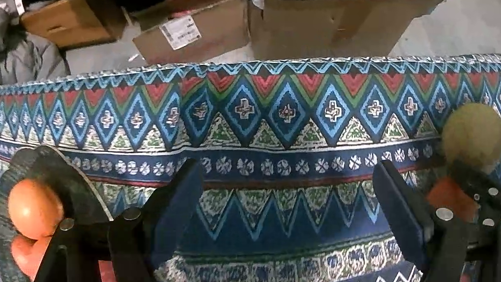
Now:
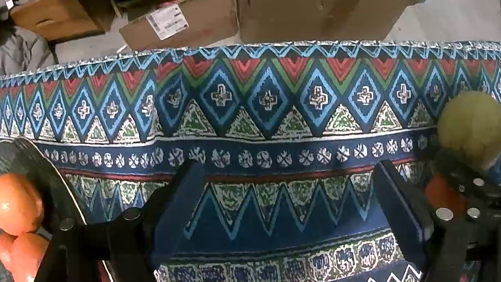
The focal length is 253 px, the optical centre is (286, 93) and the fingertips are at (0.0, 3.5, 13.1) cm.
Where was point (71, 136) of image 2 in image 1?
[94, 145]
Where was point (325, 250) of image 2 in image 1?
[339, 251]
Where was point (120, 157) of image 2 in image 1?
[144, 165]
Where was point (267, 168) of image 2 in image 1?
[287, 176]
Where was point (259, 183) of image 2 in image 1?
[279, 189]
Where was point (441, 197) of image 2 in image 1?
[444, 201]
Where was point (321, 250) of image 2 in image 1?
[335, 250]
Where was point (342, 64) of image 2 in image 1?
[354, 79]
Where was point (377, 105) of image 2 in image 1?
[386, 117]
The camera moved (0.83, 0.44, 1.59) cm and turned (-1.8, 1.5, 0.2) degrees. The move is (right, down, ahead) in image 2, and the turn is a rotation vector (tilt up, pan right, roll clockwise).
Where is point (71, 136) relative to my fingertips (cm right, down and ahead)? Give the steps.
In image 1: (94, 145)
Lens distortion: too large to triangulate
Depth by eye ≈ 15.9 cm
Right of the camera ≈ -18.9 cm
Down from the camera ≈ 3.8 cm
From the fingertips = (right, down, depth) − fingertips = (-18.9, 3.8, 15.9) − (0.0, 3.5, 13.1) = (-18.9, 0.3, 2.8) cm
Between the fingers? no
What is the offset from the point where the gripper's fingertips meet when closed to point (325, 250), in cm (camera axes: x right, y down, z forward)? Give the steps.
In image 1: (339, 251)
Lens distortion: too large to triangulate
Depth by eye ≈ 14.8 cm
Right of the camera ≈ 2.7 cm
Down from the camera ≈ 10.8 cm
From the fingertips = (right, down, depth) − fingertips = (2.7, 10.8, 14.8) − (0.0, 3.5, 13.1) = (2.7, 7.3, 1.7) cm
Between the fingers? no
